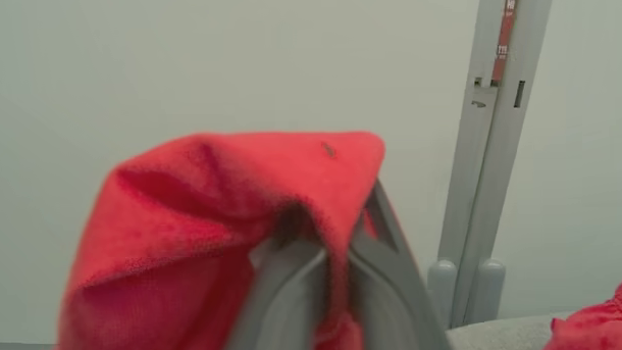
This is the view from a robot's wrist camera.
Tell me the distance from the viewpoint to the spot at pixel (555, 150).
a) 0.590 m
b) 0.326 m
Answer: a)
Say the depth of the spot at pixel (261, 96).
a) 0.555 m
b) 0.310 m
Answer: a)
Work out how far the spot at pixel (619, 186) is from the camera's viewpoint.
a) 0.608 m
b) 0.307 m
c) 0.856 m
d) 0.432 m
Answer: a)
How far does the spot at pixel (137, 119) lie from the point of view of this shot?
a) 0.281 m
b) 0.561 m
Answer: b)
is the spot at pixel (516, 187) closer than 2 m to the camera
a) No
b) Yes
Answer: b)
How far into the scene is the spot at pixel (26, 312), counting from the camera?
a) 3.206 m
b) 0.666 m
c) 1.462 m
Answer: b)
